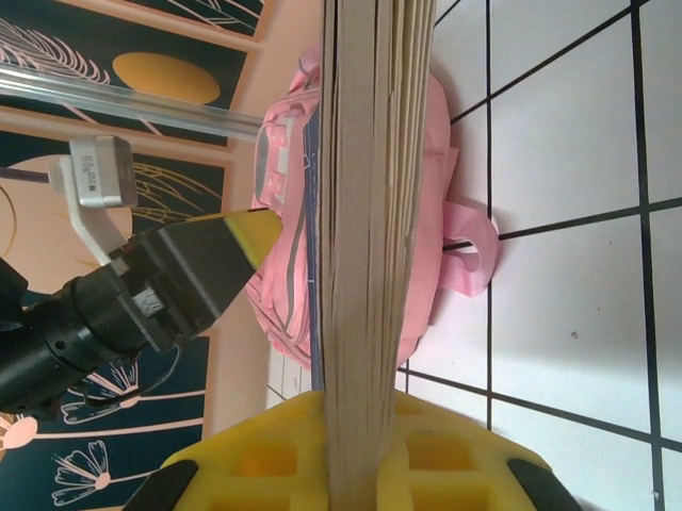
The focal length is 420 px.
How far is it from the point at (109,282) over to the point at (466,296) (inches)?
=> Roughly 9.0 in.
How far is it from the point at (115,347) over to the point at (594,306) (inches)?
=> Roughly 10.5 in.
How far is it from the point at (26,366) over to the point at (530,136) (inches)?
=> Roughly 12.8 in.
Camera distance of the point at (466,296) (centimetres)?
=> It's 29.6 cm away.
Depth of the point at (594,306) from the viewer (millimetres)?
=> That's 207 mm.
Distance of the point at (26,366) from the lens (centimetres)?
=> Somewhere near 23.8 cm.
